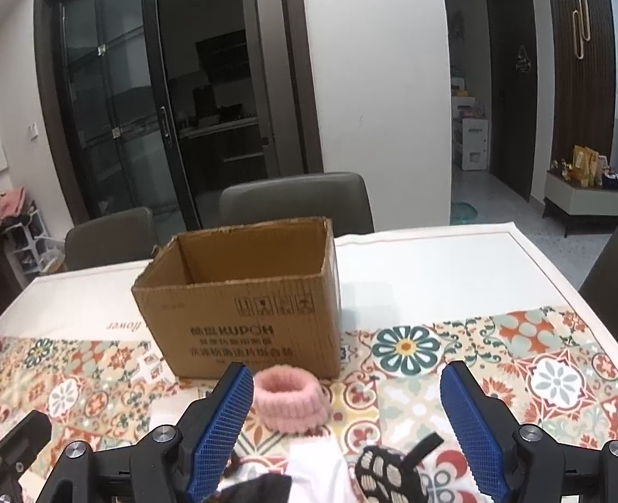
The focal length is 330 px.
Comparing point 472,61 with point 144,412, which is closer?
point 144,412

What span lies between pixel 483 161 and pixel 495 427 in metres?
3.757

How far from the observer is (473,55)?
2.849 m

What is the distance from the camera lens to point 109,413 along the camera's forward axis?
1.194 ft

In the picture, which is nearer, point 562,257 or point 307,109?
point 307,109

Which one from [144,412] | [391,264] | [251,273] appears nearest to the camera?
[144,412]

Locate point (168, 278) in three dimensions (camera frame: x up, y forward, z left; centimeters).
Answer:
(-3.4, 42.8, 19.4)

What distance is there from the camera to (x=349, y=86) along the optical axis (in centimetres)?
125.9

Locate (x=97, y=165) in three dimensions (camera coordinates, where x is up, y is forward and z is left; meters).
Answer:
(0.517, 1.620, 1.250)

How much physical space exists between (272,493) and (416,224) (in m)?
1.448

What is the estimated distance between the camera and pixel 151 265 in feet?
1.286

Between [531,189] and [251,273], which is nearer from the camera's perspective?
[251,273]

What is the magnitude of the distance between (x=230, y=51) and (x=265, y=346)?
11.521 ft

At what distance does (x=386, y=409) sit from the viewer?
0.326m

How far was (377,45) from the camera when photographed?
1.158 m

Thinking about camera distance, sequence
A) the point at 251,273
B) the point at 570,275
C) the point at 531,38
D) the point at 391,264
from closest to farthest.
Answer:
the point at 251,273
the point at 391,264
the point at 570,275
the point at 531,38

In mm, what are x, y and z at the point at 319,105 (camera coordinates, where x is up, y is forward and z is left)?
(617, 1313, -33)

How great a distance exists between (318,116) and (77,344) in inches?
47.57

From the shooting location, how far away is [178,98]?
3266 millimetres

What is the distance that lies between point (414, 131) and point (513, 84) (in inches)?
80.23

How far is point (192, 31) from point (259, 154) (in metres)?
1.626

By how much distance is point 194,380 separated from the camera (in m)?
0.406

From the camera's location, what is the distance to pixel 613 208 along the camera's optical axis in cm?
162.9
